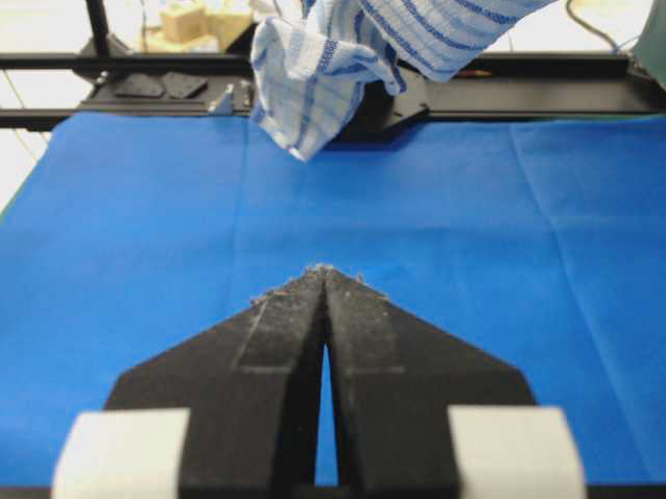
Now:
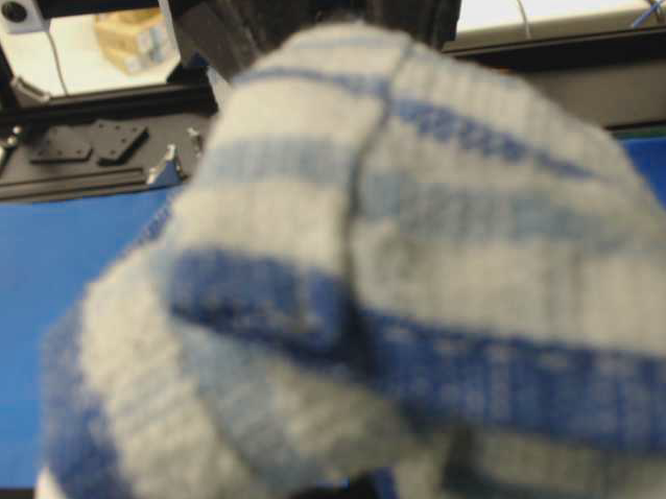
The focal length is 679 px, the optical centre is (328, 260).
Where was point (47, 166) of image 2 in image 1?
[129, 98]
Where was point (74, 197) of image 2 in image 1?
[151, 117]
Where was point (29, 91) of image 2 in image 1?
[120, 45]
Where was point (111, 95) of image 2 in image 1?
[181, 56]
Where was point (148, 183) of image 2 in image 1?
[209, 111]
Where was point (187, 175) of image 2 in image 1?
[238, 110]
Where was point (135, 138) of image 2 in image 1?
[198, 86]
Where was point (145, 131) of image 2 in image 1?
[206, 83]
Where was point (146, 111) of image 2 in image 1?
[207, 71]
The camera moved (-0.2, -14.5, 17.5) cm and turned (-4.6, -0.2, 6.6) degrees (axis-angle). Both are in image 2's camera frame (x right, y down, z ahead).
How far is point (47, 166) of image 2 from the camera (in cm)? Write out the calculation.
Match in image 1: (129, 98)
Lens distortion: small
Without the rotation = (129, 98) rotated by (4.6, 0.2, -6.6) degrees = (107, 64)
Parallax in y = 64 - 166 = -102 px
Pixels from centre = 64 - 260 = -196 px
Depth = (focal length · move down - pixels from centre · move ahead) / parallax = (679 · (-14.5) - (-196) · 17.5) / (-102) = (-9845.5 - (-3430)) / (-102) = -6415.5 / (-102) = 62.9 cm
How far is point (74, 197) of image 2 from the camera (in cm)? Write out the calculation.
Match in image 1: (151, 117)
Lens distortion: small
Without the rotation = (151, 117) rotated by (4.6, 0.2, -6.6) degrees = (131, 81)
Parallax in y = 81 - 197 = -116 px
Pixels from centre = 81 - 260 = -179 px
Depth = (focal length · move down - pixels from centre · move ahead) / parallax = (679 · (-14.5) - (-179) · 17.5) / (-116) = (-9845.5 - (-3132.5)) / (-116) = -6713 / (-116) = 57.9 cm
